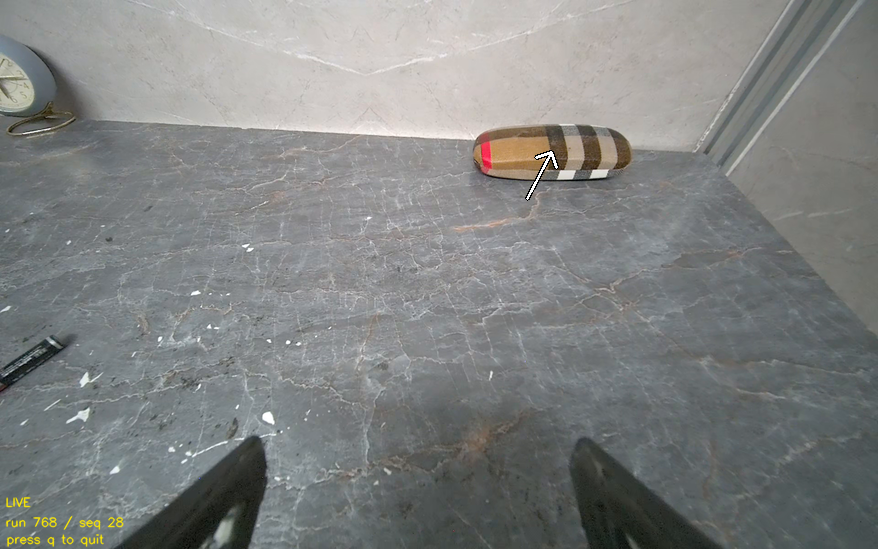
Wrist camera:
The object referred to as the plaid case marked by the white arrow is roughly 0.162 m long.
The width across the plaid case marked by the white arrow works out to 0.058 m.
